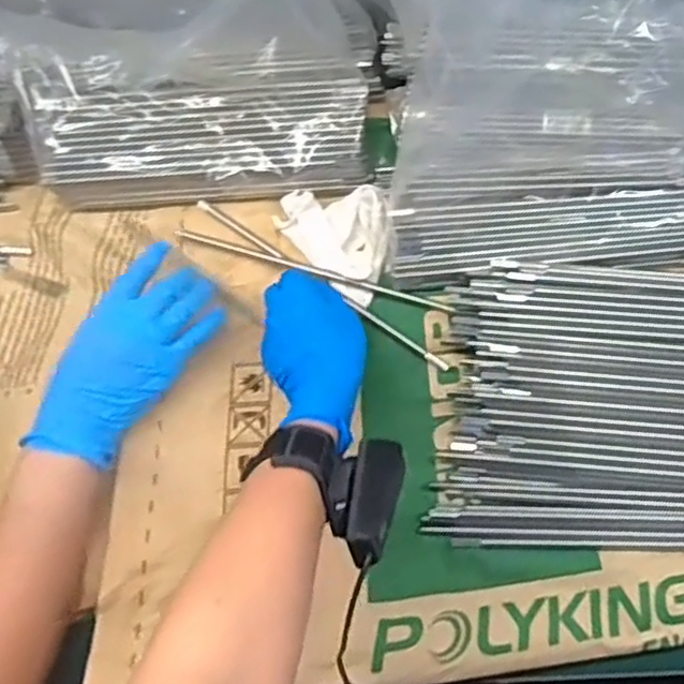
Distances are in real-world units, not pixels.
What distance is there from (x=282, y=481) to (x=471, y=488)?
21.8 centimetres

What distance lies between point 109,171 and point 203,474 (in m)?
0.28

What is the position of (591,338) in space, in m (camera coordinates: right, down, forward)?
(0.219, -0.003, 0.592)

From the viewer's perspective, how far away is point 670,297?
56.9cm

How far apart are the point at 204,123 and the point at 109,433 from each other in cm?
27.1

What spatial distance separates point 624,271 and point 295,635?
0.37 m

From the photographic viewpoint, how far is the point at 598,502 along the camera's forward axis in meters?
0.59

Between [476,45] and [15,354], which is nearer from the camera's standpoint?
[476,45]

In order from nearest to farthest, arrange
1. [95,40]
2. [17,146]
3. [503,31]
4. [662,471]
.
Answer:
1. [503,31]
2. [662,471]
3. [95,40]
4. [17,146]

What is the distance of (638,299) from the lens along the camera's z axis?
0.58 meters

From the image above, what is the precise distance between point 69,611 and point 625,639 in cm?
41.4

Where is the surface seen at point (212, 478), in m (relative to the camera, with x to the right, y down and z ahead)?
(-0.092, 0.099, 0.632)

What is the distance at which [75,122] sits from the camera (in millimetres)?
671

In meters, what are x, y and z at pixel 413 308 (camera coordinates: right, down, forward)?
(0.070, -0.034, 0.655)

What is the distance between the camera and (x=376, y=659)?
579mm

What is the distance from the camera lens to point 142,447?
2.101 feet

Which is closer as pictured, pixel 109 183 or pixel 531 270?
pixel 531 270

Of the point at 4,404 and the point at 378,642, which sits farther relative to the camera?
the point at 4,404

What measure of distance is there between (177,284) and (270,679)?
357 millimetres

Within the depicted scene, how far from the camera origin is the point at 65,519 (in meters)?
0.62

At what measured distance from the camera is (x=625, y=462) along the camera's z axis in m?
0.59

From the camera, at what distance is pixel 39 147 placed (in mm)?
678

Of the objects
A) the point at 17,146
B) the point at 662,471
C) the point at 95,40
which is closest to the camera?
the point at 662,471
